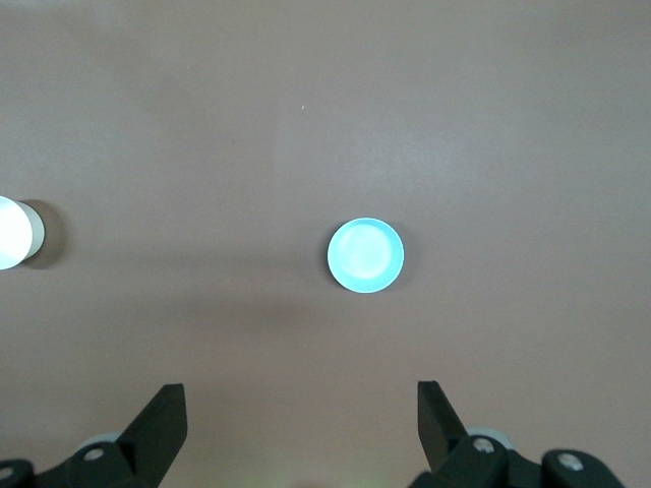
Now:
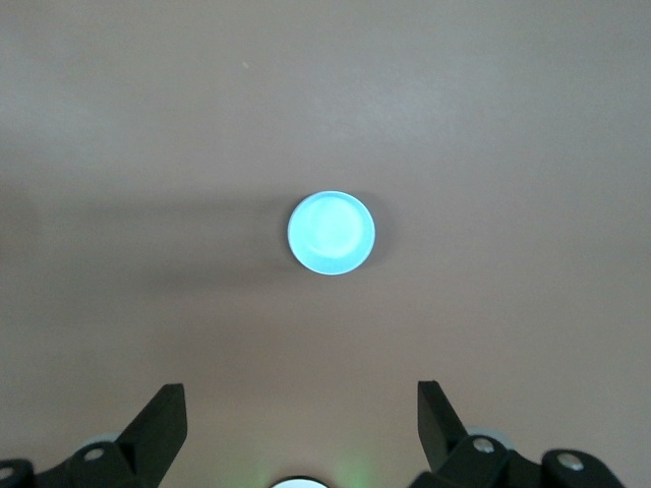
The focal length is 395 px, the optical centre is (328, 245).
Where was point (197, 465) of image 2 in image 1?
[214, 471]
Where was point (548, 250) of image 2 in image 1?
[556, 287]
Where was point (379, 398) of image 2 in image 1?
[394, 416]
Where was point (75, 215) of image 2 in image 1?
[139, 221]
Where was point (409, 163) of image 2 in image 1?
[436, 200]
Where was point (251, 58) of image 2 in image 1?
[310, 102]
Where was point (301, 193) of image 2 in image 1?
[341, 219]
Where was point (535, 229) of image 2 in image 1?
[544, 267]
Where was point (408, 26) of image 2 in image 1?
[442, 88]
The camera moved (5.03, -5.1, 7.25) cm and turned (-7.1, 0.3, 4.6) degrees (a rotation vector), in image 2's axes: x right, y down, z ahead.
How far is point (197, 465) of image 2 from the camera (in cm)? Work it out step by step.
Same point in image 1: (214, 471)
Lens distortion: small
Corrected for the turn = (214, 471) rotated by (7.1, -0.3, -4.6) degrees = (234, 418)
Disparity in y = 418 − 465 = -47 px
Pixels from centre = 418 − 245 = 173 px
Depth = (focal length × move down − pixels from centre × move ahead) / disparity = (395 × (-5.1) − 173 × 7.25) / (-47) = (-2014.5 − 1254.25) / (-47) = -3268.75 / (-47) = 69.5 cm
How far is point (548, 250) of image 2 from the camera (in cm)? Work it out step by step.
Same point in image 1: (556, 287)
Lens distortion: small
Corrected for the turn = (556, 287) rotated by (7.1, -0.3, -4.6) degrees = (553, 220)
Disparity in y = 220 − 250 = -30 px
Pixels from centre = 220 − 245 = -25 px
Depth = (focal length × move down − pixels from centre × move ahead) / disparity = (395 × (-5.1) − (-25) × 7.25) / (-30) = (-2014.5 − (-181.25)) / (-30) = -1833.25 / (-30) = 61.1 cm
